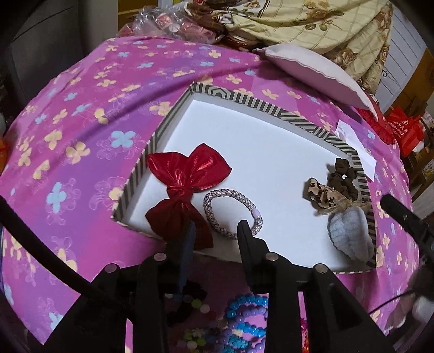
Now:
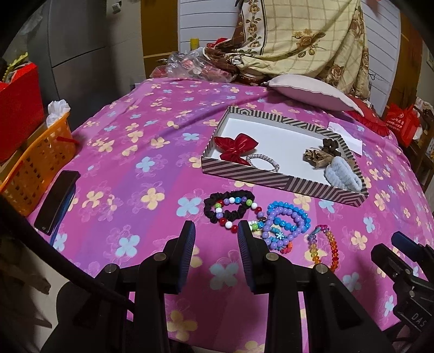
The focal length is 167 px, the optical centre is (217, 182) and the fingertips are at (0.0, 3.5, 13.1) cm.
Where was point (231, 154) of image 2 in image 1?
[174, 201]
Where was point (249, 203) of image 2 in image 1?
[196, 304]
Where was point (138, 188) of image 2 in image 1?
[49, 244]
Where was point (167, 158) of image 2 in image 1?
[81, 188]
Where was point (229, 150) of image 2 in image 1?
[172, 187]
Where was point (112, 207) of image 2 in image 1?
[32, 267]
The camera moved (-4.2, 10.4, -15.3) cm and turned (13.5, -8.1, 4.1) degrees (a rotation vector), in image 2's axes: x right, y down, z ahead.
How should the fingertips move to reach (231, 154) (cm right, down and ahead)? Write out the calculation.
Match in image 1: (174, 201)
Lens distortion: small
Without the rotation = (174, 201) rotated by (-13.5, 8.1, -4.1) degrees = (200, 244)
Disparity in y = 244 - 154 = 90 px
Pixels from centre = 244 - 182 = 62 px
Depth = (focal length · move down - pixels from centre · move ahead) / disparity = (167 · 10.4 - 62 · (-15.3)) / 90 = (1736.8 - (-948.6)) / 90 = 2685.4 / 90 = 29.8 cm
Right of the camera = (x - centre x) · depth / focal length = (231 - 217) · 29.8 / 167 = 2.5 cm
Down from the camera = (y - centre y) · depth / focal length = (154 - 182) · 29.8 / 167 = -5.0 cm
Offset = (right, down, depth) - fingertips = (2.5, -5.0, 29.8) - (0.0, 3.5, 13.1) = (2.5, -8.5, 16.7) cm
Would the fingertips close on that exact spot? no
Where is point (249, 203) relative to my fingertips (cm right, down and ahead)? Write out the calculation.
Match in image 1: (196, 304)
Lens distortion: too large to triangulate
Estimated depth ≈ 24.3 cm
Right of the camera = (x - centre x) · depth / focal length = (249 - 217) · 24.3 / 167 = 4.7 cm
Down from the camera = (y - centre y) · depth / focal length = (203 - 182) · 24.3 / 167 = 3.1 cm
Offset = (right, down, depth) - fingertips = (4.7, 3.1, 24.3) - (0.0, 3.5, 13.1) = (4.7, -0.4, 11.2) cm
Would the fingertips close on that exact spot? no
